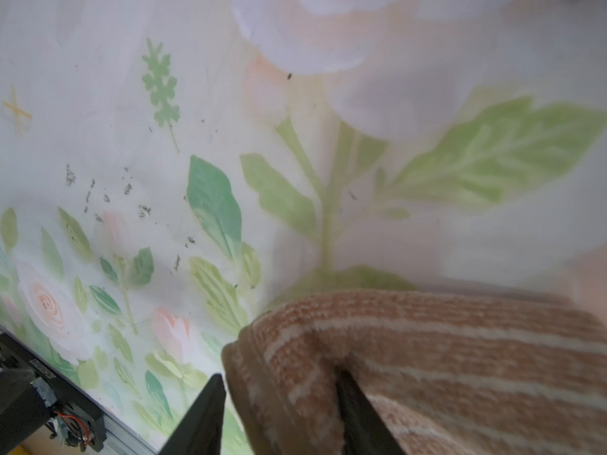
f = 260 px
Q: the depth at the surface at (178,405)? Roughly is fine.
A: 21cm
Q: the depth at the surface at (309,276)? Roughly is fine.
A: 13cm
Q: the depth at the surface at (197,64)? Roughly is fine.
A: 11cm
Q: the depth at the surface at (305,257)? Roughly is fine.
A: 12cm
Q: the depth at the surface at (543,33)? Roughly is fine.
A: 8cm
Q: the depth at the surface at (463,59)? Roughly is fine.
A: 8cm
